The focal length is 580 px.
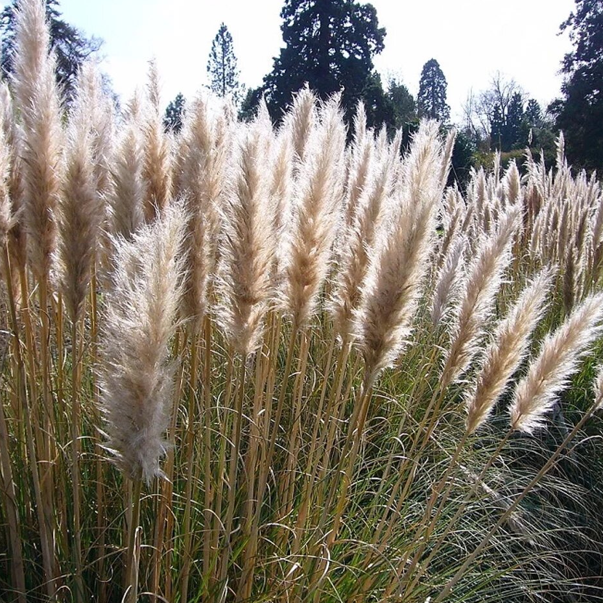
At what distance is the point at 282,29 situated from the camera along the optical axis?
3181cm

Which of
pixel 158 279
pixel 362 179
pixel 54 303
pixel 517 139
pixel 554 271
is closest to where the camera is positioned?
pixel 158 279

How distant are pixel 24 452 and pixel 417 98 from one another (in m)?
61.9

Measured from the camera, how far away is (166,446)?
1264mm

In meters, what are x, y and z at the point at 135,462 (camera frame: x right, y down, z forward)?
(-0.35, 0.34, 1.25)

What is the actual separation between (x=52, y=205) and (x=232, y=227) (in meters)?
0.56

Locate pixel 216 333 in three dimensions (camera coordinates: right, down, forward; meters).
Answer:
(-0.45, 0.17, 3.10)

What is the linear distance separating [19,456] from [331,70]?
31.3 meters

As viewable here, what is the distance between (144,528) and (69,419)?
52 cm

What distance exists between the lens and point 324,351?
3.24m

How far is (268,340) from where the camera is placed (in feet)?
8.40

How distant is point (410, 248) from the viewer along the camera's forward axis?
159 centimetres

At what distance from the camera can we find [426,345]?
3220 mm

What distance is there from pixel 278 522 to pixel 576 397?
9.10 ft

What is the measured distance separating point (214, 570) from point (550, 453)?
2.50 m

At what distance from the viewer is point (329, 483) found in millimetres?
2467

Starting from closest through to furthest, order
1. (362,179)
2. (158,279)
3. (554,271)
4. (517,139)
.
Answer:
(158,279) < (362,179) < (554,271) < (517,139)

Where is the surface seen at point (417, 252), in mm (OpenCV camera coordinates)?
(317, -134, 1593)

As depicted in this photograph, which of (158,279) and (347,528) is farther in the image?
(347,528)

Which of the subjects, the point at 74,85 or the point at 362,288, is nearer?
the point at 362,288

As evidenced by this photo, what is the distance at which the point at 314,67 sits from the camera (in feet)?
99.6

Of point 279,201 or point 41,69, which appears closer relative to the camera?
point 41,69

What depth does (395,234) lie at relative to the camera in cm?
163
